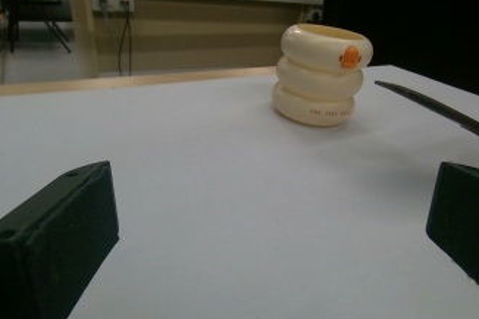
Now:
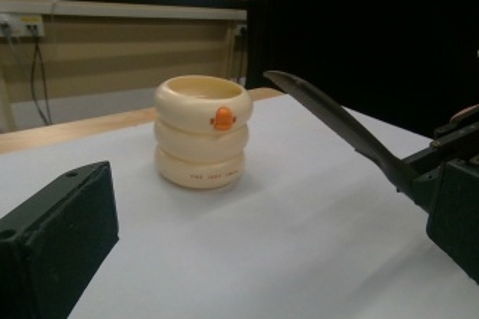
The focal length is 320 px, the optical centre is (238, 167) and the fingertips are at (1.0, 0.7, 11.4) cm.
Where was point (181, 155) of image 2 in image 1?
[302, 91]
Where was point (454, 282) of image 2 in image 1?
out of view
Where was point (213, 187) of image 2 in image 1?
[326, 125]
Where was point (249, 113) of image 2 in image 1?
[369, 59]
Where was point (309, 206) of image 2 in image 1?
[416, 150]
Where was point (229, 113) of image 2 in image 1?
[356, 52]
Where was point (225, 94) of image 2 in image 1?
[350, 37]
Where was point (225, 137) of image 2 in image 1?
[345, 77]
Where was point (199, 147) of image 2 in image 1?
[321, 84]
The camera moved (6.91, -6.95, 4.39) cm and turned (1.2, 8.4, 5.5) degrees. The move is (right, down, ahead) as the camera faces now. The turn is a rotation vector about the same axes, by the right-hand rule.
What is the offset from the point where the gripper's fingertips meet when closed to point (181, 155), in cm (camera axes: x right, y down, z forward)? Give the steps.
Same point in image 1: (302, 91)
Lens distortion: small
Without the rotation = (302, 91) rotated by (-1.2, -8.4, -5.5) degrees = (247, 96)
Disparity in x = 247 − 181 = 66 px
Pixels from centre = 247 − 238 = 9 px
Depth = (focal length × move right − pixels from centre × move ahead) ÷ disparity = (320 × 6.91 − 9 × 4.39) ÷ 66 = (2211.2 − 39.51) ÷ 66 = 2171.69 ÷ 66 = 32.9 cm
Right of the camera = (x − centre x) × depth ÷ focal length = (181 − 238) × 32.9 ÷ 320 = -5.9 cm
Down from the camera = (y − centre y) × depth ÷ focal length = (155 − 167) × 32.9 ÷ 320 = -1.2 cm
From the fingertips = (right, down, depth) − fingertips = (-5.9, -1.2, 32.9) − (1.0, 0.7, 11.4) = (-6.9, -1.9, 21.5) cm
If I closed now, would that point be between the fingertips? no
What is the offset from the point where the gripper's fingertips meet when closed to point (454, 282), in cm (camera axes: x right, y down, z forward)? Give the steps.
Same point in image 1: out of view, so can't triangulate
Estimated depth ≈ 27.1 cm
Right of the camera ≈ 18.6 cm
Down from the camera ≈ 9.9 cm
From the fingertips = (right, down, depth) − fingertips = (18.6, 9.9, 27.1) − (1.0, 0.7, 11.4) = (17.6, 9.2, 15.7) cm
If I closed now, would that point be between the fingertips? no
